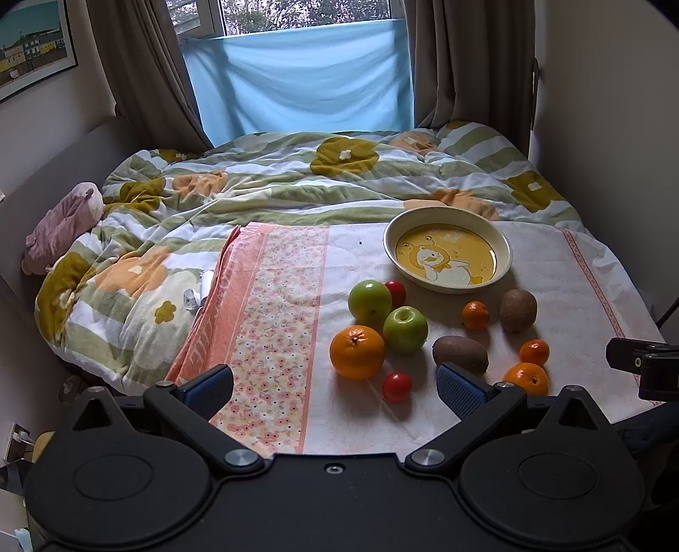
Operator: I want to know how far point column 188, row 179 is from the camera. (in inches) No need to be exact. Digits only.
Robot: 44
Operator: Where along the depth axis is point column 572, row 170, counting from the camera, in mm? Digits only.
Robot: 978
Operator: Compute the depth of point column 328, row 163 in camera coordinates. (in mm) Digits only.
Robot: 1112
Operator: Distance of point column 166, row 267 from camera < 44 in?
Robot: yes
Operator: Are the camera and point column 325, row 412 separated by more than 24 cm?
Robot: yes
